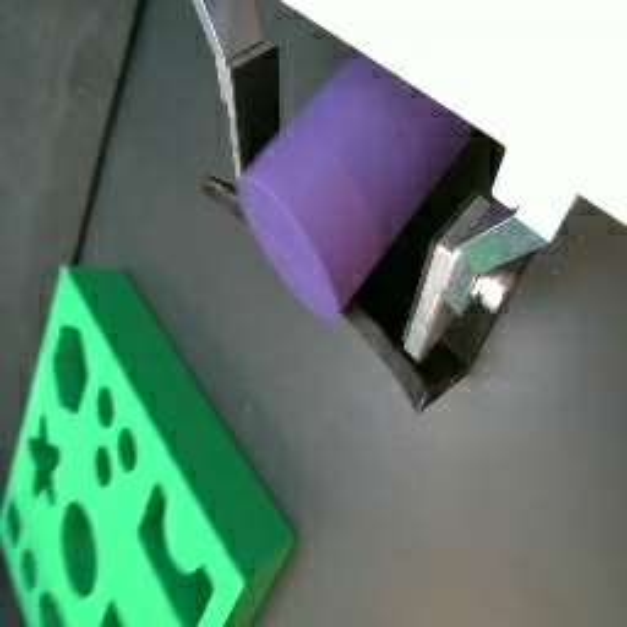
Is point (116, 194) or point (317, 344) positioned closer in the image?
point (317, 344)

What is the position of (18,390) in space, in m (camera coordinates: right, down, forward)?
(-0.306, 0.059, 0.404)

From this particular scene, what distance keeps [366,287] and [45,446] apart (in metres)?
0.319

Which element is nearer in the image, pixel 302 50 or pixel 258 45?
pixel 258 45

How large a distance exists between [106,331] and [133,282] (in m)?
0.066

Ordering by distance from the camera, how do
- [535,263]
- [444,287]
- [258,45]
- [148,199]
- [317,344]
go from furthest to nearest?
1. [148,199]
2. [317,344]
3. [535,263]
4. [258,45]
5. [444,287]

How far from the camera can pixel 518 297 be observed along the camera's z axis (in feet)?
0.566

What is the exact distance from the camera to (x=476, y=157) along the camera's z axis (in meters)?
0.176

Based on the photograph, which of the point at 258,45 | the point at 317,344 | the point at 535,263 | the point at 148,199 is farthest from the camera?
the point at 148,199

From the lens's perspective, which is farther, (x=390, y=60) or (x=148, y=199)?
(x=148, y=199)

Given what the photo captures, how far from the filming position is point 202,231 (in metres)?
0.283

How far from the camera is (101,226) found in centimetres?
35.4

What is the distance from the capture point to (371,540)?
8.35 inches

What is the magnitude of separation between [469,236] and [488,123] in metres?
0.035

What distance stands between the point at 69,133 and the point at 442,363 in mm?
344

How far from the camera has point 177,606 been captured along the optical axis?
9.08 inches

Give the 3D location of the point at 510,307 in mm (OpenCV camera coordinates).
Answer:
(93, -3, 174)

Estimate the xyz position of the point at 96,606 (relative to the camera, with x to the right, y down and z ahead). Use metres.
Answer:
(-0.150, 0.156, 0.272)

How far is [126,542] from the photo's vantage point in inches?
9.93

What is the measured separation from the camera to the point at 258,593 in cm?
23.5

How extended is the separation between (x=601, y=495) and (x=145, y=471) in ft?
0.782

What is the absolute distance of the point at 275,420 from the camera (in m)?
0.247

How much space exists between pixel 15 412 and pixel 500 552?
0.469m
